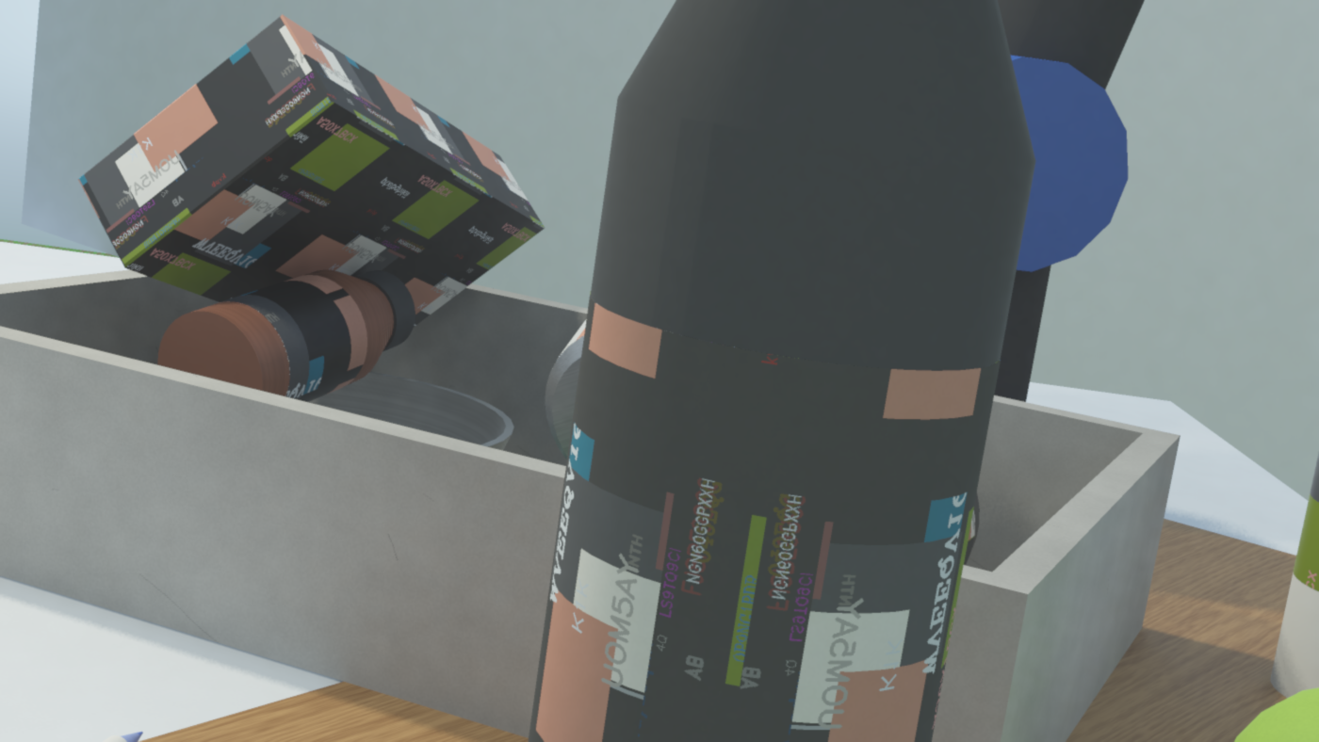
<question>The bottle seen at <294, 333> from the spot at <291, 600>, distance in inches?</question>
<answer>Estimated: 4.6 inches.</answer>
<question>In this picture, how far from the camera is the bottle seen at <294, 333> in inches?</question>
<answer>25.4 inches from the camera.</answer>
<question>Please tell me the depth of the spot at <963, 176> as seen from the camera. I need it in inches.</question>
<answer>The spot at <963, 176> sits about 12.5 inches away.</answer>
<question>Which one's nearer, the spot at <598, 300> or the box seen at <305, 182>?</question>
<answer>The spot at <598, 300> is nearer the lens.</answer>
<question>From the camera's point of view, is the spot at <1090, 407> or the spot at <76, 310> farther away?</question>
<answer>Looks like the spot at <1090, 407>.</answer>
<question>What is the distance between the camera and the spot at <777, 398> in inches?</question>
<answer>Roughly 12.6 inches.</answer>
